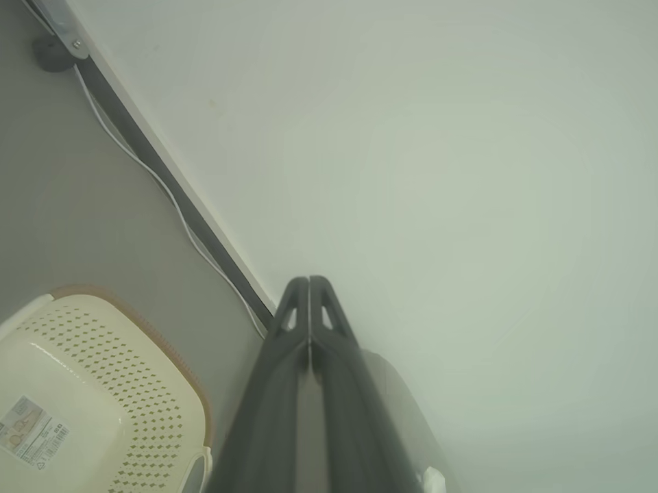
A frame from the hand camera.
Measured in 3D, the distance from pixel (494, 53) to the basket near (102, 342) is 71.4 cm.
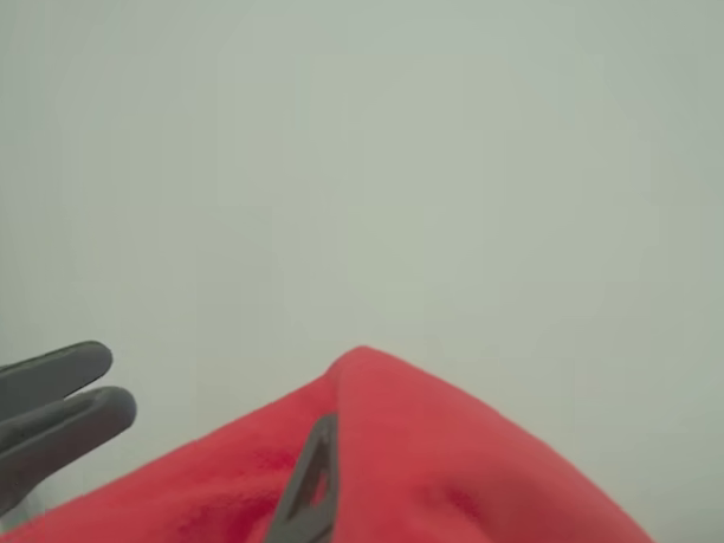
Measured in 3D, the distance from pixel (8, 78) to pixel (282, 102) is 37.6 cm.
